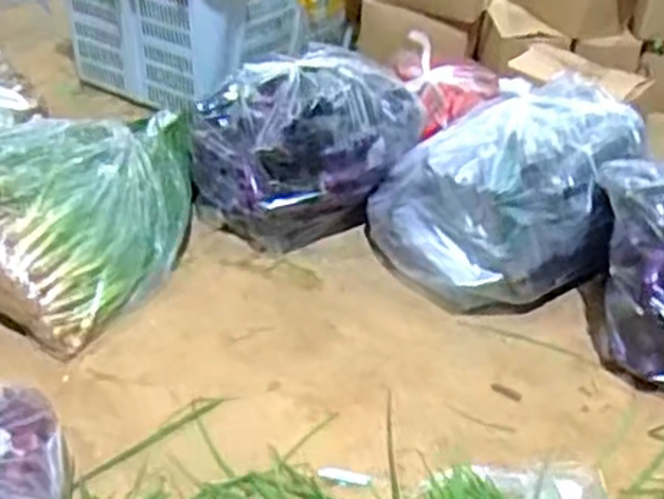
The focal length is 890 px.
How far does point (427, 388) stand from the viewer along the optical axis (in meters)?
1.23

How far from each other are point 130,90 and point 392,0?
62.9 cm

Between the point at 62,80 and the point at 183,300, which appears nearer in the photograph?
the point at 183,300

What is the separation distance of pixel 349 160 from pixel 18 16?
3.789 feet

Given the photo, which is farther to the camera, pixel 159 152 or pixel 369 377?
pixel 159 152

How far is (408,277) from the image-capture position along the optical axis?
4.639ft

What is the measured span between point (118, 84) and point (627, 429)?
1.22 metres

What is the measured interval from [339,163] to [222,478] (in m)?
0.58

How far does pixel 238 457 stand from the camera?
1.10 metres

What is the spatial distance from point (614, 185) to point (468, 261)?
0.23 metres

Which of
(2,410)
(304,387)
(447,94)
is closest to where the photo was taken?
(2,410)

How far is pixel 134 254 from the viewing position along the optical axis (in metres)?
1.33

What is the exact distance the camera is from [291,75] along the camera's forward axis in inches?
57.82

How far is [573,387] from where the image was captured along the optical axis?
124.7 cm

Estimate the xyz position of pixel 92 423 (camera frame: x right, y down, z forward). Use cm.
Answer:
(-30.4, 22.1, 112.6)

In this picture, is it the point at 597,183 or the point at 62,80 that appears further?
the point at 62,80

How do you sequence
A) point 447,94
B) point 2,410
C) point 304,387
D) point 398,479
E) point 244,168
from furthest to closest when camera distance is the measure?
1. point 447,94
2. point 244,168
3. point 304,387
4. point 398,479
5. point 2,410

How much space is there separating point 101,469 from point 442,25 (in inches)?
51.38

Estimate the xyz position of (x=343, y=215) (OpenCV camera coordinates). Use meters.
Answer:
(0.020, -0.058, 1.517)

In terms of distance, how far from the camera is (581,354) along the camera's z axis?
4.329ft

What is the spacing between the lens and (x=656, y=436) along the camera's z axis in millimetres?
1192

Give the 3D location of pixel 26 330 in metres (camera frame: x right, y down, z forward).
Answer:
(-0.420, 0.112, 1.217)

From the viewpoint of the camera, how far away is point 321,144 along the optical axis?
4.642 feet
